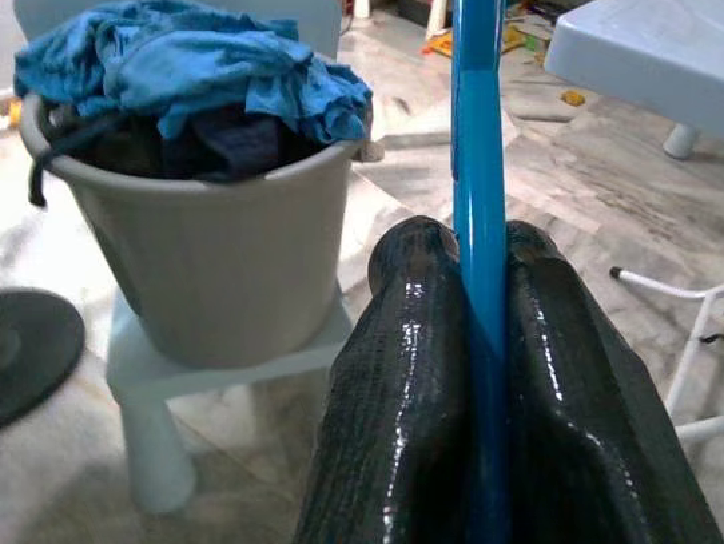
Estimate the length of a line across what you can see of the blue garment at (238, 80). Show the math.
True size ≈ 31.4 cm
Endpoints: (33, 41), (364, 105)
Size in the image = √((364 - 33)² + (105 - 41)²) = 337 px
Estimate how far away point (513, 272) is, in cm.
7.8
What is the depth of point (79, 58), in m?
0.484
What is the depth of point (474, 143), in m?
0.087
